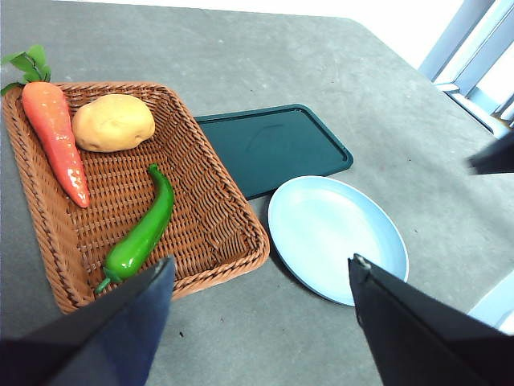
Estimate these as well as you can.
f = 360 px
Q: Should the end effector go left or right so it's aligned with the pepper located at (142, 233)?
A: left
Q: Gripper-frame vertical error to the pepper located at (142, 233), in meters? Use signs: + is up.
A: -0.091
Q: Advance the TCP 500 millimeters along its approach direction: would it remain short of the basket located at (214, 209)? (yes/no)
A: no
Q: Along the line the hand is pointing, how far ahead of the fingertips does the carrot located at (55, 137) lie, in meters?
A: 0.271
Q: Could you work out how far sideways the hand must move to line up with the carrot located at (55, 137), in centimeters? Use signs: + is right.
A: -21.6
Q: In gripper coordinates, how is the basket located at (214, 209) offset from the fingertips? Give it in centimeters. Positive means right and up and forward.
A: (-5.7, -9.2, 27.9)
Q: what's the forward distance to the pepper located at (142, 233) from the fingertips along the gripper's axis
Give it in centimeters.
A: 21.7
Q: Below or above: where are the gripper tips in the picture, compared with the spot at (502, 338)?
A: above
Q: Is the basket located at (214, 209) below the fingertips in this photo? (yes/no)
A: no
